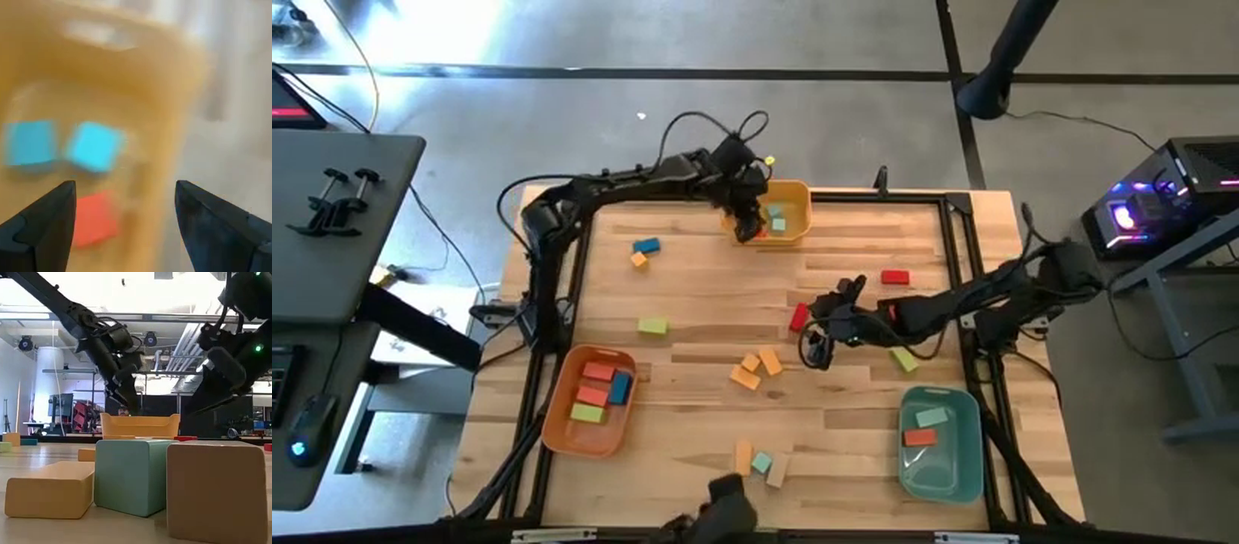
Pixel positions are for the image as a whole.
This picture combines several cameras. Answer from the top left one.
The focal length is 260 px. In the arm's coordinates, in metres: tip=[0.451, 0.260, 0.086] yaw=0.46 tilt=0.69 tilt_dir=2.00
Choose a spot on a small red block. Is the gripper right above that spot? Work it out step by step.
Small red block: at (94, 218)
Where the gripper would land: (115, 214)
Gap right in the image ≈ -0.016 m
Gap up in the image ≈ -0.005 m
Image right, in the arm's axes = (cos(yaw), sin(yaw)) = (cos(0.46), sin(0.46)) = (0.896, 0.444)
Image up, in the arm's axes = (-sin(yaw), cos(yaw)) = (-0.444, 0.896)
Move = gap right × image right + gap up × image up = -0.016 × (0.896, 0.444) + (-0.005) × (-0.444, 0.896) = (-0.012, -0.012) m
Target = tip + move = (0.451, 0.260) + (-0.012, -0.012) = (0.439, 0.248) m
Distance to move = √((-0.012)² + (-0.012)²) = 0.017 m
Lined up (within 0.02 m)? 0.017 < 0.02, so yes
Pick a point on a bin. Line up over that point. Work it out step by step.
Bin: at (184, 97)
Where the gripper would land: (115, 214)
Gap right in the image ≈ 0.043 m
Gap up in the image ≈ 0.070 m
Image right, in the arm's axes = (cos(yaw), sin(yaw)) = (cos(0.46), sin(0.46)) = (0.896, 0.444)
Image up, in the arm's axes = (-sin(yaw), cos(yaw)) = (-0.444, 0.896)
Move = gap right × image right + gap up × image up = 0.043 × (0.896, 0.444) + 0.070 × (-0.444, 0.896) = (0.007, 0.082) m
Target = tip + move = (0.451, 0.260) + (0.007, 0.082) = (0.458, 0.342) m
Distance to move = √(0.007² + 0.082²) = 0.082 m
Lined up to begin with (within 0.02 m)? 0.082 ≥ 0.02, so no
